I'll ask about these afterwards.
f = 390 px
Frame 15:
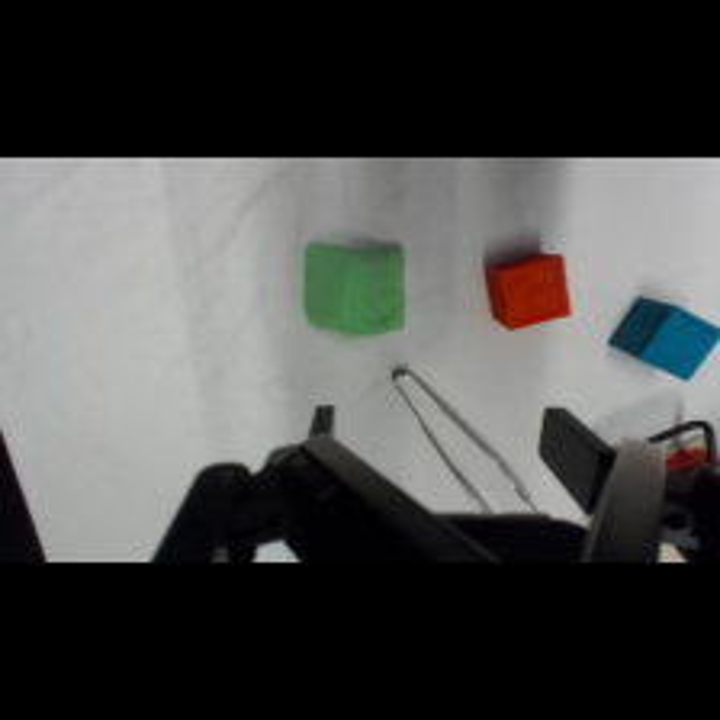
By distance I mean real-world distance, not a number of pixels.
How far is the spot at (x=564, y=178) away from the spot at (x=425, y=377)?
23.6 centimeters
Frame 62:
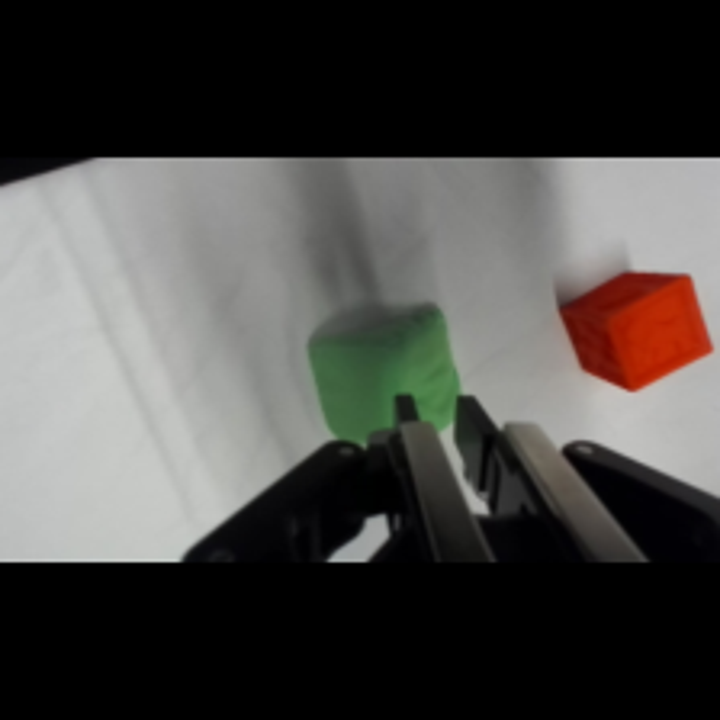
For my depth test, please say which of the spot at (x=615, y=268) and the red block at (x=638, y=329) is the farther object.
The spot at (x=615, y=268)
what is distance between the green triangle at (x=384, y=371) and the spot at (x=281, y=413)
9.7 centimeters
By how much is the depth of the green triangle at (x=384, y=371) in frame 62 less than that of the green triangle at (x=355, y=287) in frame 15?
12.0 centimeters
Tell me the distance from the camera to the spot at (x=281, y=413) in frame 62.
29.0 centimeters
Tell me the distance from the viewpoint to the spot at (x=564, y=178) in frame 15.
37.2 centimeters
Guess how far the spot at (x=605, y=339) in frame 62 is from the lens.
24.9 centimeters
